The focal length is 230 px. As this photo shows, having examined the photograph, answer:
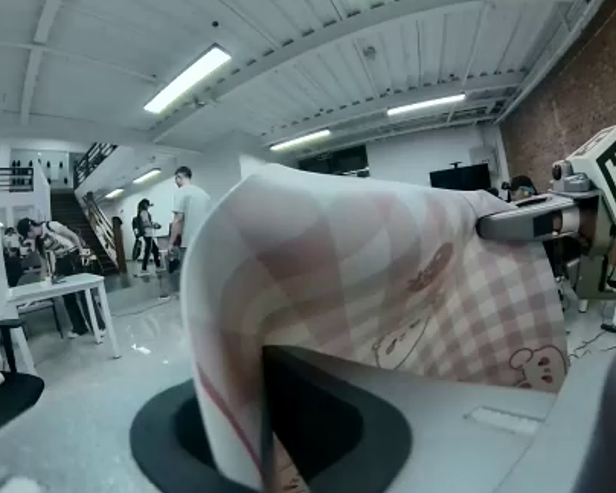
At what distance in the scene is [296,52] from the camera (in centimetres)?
200.3

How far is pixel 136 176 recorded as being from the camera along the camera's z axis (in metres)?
3.805

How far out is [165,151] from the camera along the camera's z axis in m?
3.469

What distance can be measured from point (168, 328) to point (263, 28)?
3405 millimetres

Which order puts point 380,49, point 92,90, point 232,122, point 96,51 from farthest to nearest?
point 232,122, point 380,49, point 92,90, point 96,51

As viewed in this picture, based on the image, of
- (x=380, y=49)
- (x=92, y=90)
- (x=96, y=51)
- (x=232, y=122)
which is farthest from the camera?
(x=232, y=122)

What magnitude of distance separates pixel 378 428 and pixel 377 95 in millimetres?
4505

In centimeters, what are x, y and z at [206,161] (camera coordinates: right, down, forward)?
(-188.1, -164.5, 390.2)

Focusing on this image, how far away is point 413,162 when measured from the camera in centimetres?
472.9

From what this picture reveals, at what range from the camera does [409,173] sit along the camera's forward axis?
188.80 inches

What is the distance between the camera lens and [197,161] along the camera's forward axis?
3.949 metres

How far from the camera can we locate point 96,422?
845 mm

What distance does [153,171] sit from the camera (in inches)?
152.71

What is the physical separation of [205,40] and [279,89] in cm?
138.9

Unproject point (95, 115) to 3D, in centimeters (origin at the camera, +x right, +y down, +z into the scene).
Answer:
(-284.1, -184.9, 203.2)

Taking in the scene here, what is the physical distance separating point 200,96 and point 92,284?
2.644 meters

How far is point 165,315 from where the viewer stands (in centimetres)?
262.0

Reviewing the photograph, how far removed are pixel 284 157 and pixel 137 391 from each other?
4605mm

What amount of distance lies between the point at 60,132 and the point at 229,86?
8.164 ft

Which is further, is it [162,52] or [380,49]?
[380,49]

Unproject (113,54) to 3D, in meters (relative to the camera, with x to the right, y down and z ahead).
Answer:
(-1.769, -1.900, 1.289)

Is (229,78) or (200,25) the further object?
(229,78)

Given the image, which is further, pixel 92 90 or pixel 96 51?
pixel 92 90
